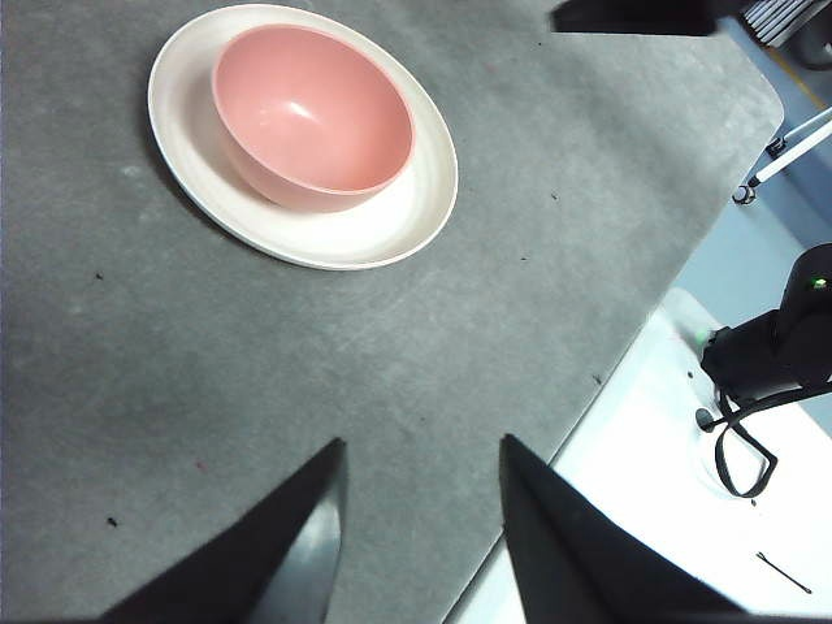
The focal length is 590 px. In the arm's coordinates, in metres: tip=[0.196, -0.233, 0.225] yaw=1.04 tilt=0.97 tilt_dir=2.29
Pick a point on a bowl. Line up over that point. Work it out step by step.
Bowl: at (316, 120)
Where the gripper would land: (255, 578)
Error right in the image ~ -0.003 m
Error up in the image ~ 0.288 m
Image right, in the arm's axes = (cos(yaw), sin(yaw)) = (cos(1.04), sin(1.04)) = (0.506, 0.862)
Image up, in the arm's axes = (-sin(yaw), cos(yaw)) = (-0.862, 0.506)
Move = error right * image right + error up * image up = -0.003 * (0.506, 0.862) + 0.288 * (-0.862, 0.506) = (-0.250, 0.143) m
Target = tip + move = (0.196, -0.233) + (-0.250, 0.143) = (-0.054, -0.090) m
Length of the move = sqrt((-0.250)**2 + 0.143**2) = 0.288 m
Lined up before the move (within 0.02 m)? 0.288 >= 0.02, so no
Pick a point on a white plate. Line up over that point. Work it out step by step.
White plate: at (394, 224)
Where the gripper would land: (255, 578)
Error right in the image ~ 0.060 m
Error up in the image ~ 0.224 m
Image right, in the arm's axes = (cos(yaw), sin(yaw)) = (cos(1.04), sin(1.04)) = (0.506, 0.862)
Image up, in the arm's axes = (-sin(yaw), cos(yaw)) = (-0.862, 0.506)
Move = error right * image right + error up * image up = 0.060 * (0.506, 0.862) + 0.224 * (-0.862, 0.506) = (-0.163, 0.165) m
Target = tip + move = (0.196, -0.233) + (-0.163, 0.165) = (0.033, -0.068) m
Length of the move = sqrt((-0.163)**2 + 0.165**2) = 0.232 m
Lined up before the move (within 0.02 m)? 0.232 >= 0.02, so no
